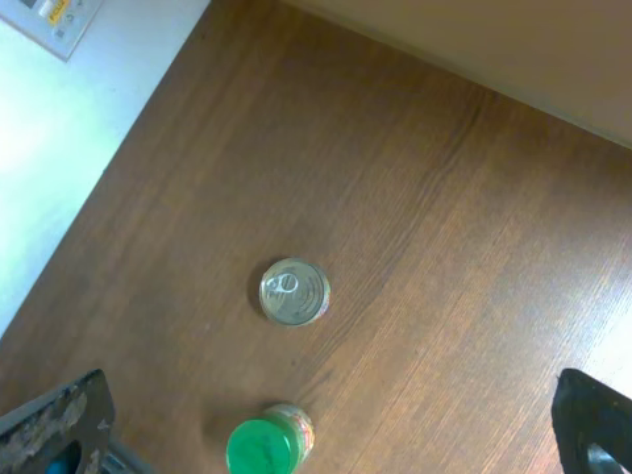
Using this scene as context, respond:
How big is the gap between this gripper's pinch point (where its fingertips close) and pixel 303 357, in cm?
41.2

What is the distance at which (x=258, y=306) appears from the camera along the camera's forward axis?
0.518 m

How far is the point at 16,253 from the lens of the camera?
22.34 inches

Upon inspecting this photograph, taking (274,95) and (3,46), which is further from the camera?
(274,95)

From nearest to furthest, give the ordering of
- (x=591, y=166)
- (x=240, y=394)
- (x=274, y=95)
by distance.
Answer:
(x=591, y=166)
(x=240, y=394)
(x=274, y=95)

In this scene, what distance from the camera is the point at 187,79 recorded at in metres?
0.606

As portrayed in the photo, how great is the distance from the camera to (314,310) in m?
0.471

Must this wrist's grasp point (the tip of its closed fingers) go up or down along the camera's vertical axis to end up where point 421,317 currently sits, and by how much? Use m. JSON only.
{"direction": "down", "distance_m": 0.055}

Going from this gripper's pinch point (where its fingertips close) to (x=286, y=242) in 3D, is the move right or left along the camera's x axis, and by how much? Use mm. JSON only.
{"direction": "left", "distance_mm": 40}

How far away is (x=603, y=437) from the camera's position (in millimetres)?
74

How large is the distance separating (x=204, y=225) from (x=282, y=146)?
14.2 cm

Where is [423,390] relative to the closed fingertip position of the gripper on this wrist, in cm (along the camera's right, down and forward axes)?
(11.1, 13.0, 35.8)

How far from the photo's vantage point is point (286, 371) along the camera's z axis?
495 millimetres

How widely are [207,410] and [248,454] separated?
0.410ft

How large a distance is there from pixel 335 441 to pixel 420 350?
0.450 feet

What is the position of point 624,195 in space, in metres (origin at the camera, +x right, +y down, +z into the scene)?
(0.326, -0.044, 0.432)

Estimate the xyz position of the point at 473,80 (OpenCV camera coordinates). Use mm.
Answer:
(188, -186, 498)

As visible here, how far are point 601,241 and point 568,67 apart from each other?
0.180 meters

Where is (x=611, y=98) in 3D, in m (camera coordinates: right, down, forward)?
(0.286, -0.135, 0.396)

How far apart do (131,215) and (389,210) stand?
1.145 feet

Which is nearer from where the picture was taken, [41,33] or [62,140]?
[41,33]

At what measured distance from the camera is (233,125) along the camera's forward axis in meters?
0.572

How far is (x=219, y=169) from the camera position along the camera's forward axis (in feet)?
1.858

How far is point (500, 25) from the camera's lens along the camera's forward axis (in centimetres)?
39.9

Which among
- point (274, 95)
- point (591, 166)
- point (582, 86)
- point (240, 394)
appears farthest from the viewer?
point (274, 95)

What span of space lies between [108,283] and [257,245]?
0.709ft

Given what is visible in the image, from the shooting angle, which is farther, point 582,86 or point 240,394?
point 240,394
